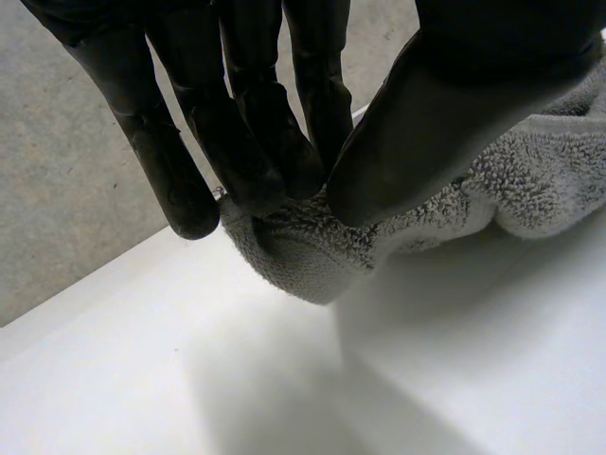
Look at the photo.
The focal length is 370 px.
Prompt: Let me know the depth of the spot at pixel (220, 256). Measure in cm.
Response: Depth: 47.9 cm.

Prompt: Estimate how far from the lens the spot at pixel (31, 77) is. Measure in cm.
Response: The depth is 51.6 cm.

Prompt: From the camera's viewpoint, is the spot at pixel (56, 140) closer in than the spot at pixel (209, 287)? Reply YES or NO.
Response: NO

Prompt: Can you tell how far the spot at pixel (50, 118) is from the camera? Measure in cm.
Response: 53.5 cm or so.

